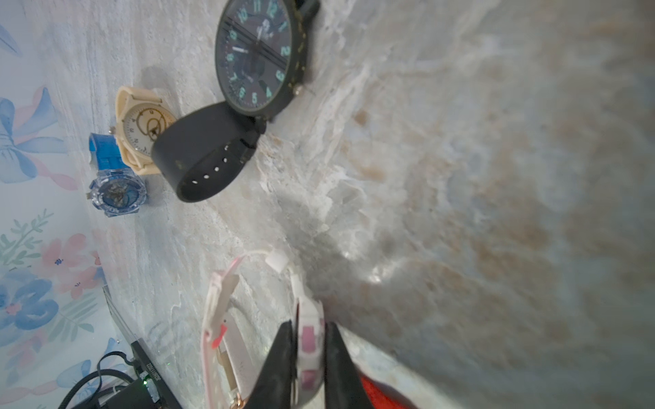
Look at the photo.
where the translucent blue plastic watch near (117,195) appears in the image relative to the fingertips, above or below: Above.
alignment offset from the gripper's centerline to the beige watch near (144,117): 3.8 in to the left, then 2.8 in up.
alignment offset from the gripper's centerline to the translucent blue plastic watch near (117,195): 6.6 in to the left, then 0.3 in up.
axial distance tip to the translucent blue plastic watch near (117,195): 4.5 in.
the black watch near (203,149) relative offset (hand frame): 1.7 in to the left, then 2.6 in up, then 0.9 in forward.
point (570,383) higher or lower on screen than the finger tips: Lower.
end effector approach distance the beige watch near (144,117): 2.8 in.
